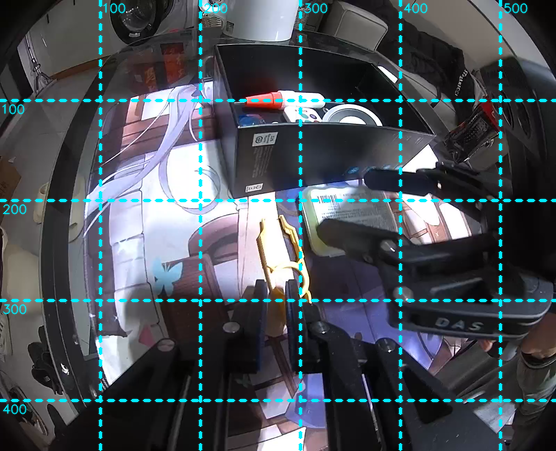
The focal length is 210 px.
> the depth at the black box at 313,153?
12.9 cm
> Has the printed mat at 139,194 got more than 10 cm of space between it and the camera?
yes
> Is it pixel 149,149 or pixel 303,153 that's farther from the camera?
pixel 149,149
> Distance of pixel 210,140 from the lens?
17.5 cm
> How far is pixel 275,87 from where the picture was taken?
18.3 cm
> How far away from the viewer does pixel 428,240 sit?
19.0 cm
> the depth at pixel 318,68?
17.0 cm
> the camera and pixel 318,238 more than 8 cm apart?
yes
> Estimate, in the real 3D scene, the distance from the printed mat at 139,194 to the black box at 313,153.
13.8 cm
